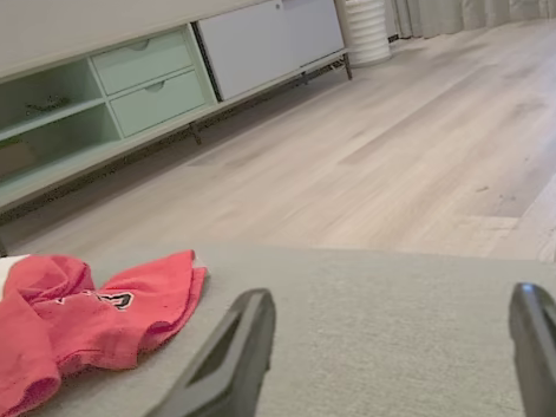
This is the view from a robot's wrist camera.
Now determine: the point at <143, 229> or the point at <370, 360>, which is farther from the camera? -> point at <143, 229>
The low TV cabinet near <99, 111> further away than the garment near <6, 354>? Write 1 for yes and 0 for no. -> 1
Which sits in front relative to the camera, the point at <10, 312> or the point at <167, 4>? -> point at <10, 312>
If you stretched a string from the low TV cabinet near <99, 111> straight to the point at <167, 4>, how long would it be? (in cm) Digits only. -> 78
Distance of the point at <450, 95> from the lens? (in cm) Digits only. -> 228
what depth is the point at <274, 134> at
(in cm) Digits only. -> 248
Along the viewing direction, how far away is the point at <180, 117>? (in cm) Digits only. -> 238
